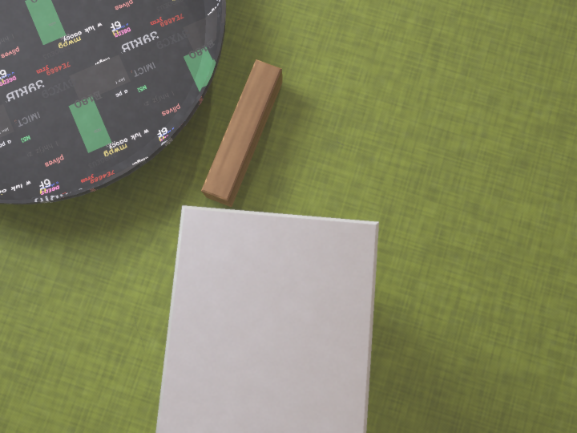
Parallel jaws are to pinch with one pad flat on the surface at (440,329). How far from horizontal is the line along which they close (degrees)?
Approx. 90 deg.
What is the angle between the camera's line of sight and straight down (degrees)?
Approx. 9 deg.
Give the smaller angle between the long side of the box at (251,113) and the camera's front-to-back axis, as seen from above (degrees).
Approx. 22 deg.
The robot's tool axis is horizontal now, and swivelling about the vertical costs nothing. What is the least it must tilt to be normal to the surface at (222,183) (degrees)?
Approx. 90 deg.
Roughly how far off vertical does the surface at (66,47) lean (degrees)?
Approx. 90 deg.
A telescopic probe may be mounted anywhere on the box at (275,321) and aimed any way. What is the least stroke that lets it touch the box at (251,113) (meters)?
Approx. 0.03 m.
